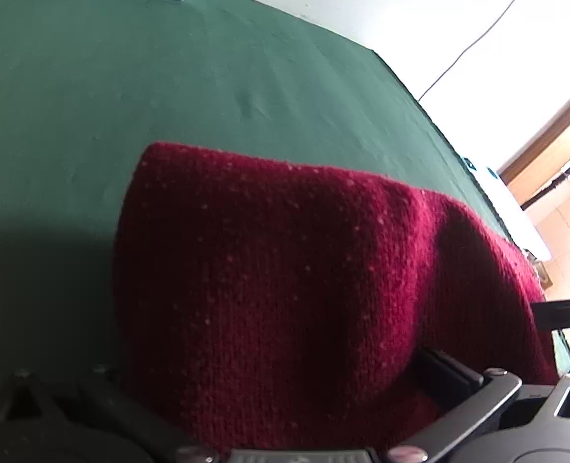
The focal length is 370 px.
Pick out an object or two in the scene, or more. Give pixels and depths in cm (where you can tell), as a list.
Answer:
- broad table (104, 97): 22.8 cm
- dark red knitted garment (290, 288)

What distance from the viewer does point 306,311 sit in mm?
115

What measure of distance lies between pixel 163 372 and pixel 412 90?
1040 millimetres

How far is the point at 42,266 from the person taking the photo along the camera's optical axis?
136 millimetres

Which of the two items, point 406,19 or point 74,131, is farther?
point 406,19

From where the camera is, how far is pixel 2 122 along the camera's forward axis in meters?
0.169

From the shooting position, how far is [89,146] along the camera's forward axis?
19.3cm

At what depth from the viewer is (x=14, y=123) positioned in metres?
0.173

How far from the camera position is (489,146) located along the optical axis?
4.071ft

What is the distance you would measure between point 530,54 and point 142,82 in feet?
3.967

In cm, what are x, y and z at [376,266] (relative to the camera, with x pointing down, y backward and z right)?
(1.1, -11.8, 3.0)

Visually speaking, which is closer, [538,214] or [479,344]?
[479,344]

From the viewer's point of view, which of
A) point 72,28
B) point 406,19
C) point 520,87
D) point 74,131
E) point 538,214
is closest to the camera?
point 74,131

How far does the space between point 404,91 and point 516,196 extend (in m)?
1.234

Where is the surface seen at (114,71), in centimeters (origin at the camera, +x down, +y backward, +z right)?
(-13.2, -25.4, -13.8)

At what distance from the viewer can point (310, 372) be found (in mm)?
109

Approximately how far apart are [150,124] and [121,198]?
76 mm

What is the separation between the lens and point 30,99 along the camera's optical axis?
7.52 inches
